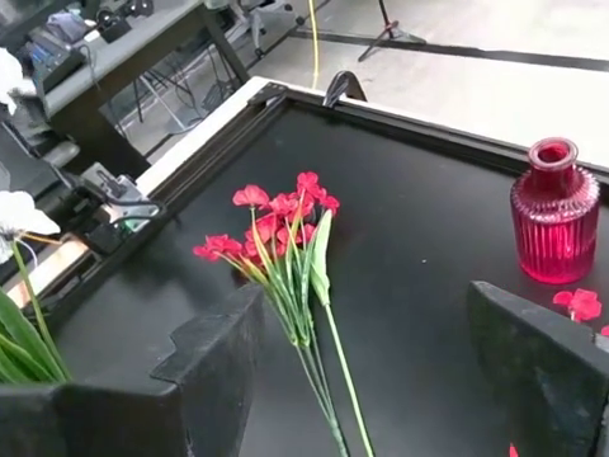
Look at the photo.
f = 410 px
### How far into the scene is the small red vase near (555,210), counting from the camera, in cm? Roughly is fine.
27

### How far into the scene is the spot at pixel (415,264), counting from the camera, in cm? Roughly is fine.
40

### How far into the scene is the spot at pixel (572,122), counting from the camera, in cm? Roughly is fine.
144

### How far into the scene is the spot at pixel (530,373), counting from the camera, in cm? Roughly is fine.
7

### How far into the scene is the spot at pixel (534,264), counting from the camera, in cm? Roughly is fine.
32

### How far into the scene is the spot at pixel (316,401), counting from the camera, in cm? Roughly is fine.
36

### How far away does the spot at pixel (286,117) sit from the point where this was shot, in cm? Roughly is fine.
69

